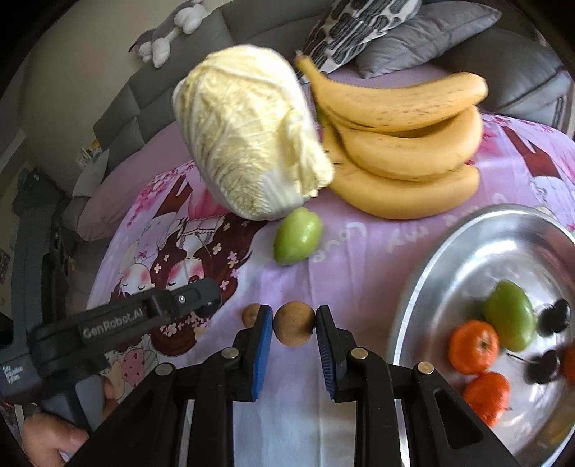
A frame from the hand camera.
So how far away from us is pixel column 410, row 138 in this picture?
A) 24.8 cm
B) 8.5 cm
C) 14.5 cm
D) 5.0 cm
C) 14.5 cm

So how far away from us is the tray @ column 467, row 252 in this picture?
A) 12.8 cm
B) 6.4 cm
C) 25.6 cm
A) 12.8 cm

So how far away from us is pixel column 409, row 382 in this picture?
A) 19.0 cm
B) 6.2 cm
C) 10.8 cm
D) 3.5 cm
B) 6.2 cm

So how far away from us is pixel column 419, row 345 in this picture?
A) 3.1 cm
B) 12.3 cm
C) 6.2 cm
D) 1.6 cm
B) 12.3 cm

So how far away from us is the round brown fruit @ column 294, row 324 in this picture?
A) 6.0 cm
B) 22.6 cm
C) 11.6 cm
C) 11.6 cm

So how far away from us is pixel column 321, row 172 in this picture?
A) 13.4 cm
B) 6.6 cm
A) 13.4 cm

